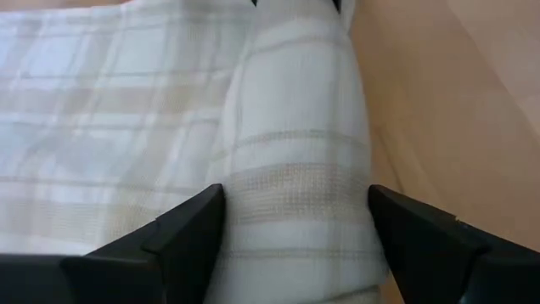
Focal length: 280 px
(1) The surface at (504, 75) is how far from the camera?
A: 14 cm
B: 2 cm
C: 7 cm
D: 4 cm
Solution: A
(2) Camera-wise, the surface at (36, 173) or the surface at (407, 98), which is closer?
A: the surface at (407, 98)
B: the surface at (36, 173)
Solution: A
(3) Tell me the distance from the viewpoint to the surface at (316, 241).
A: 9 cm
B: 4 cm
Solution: A
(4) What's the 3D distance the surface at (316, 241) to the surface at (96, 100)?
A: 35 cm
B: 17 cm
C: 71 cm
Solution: B
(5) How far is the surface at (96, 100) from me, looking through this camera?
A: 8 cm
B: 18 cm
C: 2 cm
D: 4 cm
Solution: B
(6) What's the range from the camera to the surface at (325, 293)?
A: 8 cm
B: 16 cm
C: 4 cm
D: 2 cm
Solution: A
